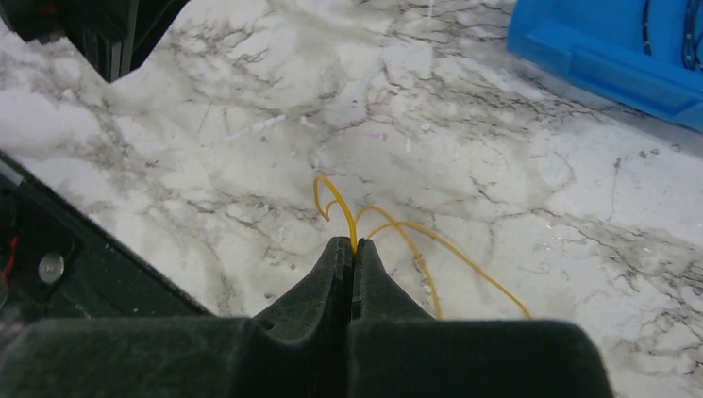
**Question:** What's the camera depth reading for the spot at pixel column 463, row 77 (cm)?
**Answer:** 30.2 cm

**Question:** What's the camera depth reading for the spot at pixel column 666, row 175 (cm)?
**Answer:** 25.3 cm

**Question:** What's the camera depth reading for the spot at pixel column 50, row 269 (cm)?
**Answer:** 39.6 cm

